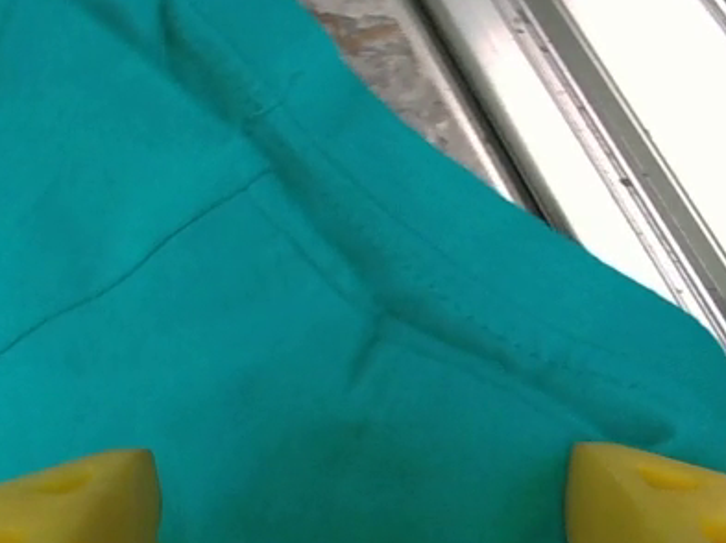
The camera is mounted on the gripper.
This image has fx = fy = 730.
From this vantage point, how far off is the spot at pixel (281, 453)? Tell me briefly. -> The spot at pixel (281, 453) is at a depth of 0.117 m.
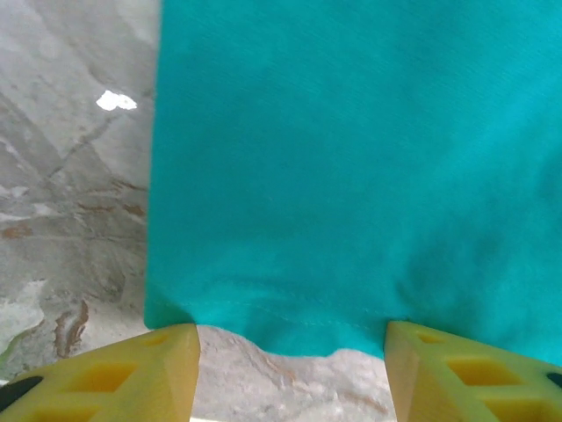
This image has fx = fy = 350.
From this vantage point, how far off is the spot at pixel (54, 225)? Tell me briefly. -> The spot at pixel (54, 225) is at a depth of 0.080 m.
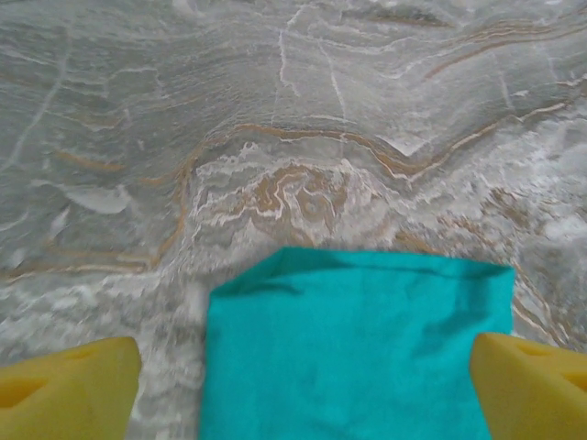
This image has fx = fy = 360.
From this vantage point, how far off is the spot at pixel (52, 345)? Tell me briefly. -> The spot at pixel (52, 345) is at a depth of 0.158 m.
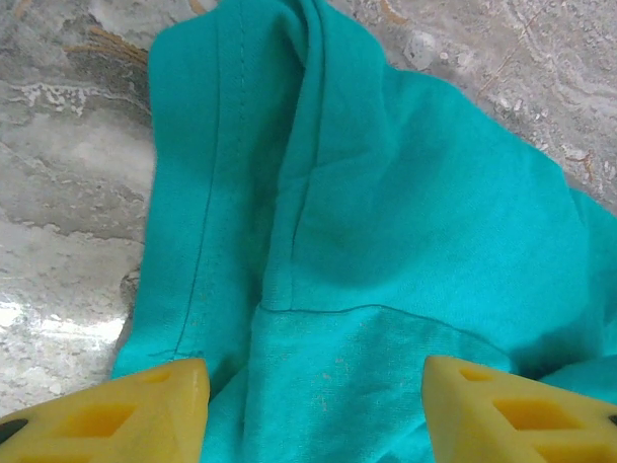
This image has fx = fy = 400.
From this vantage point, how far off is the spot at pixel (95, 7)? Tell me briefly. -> The spot at pixel (95, 7) is at a depth of 0.085 m.
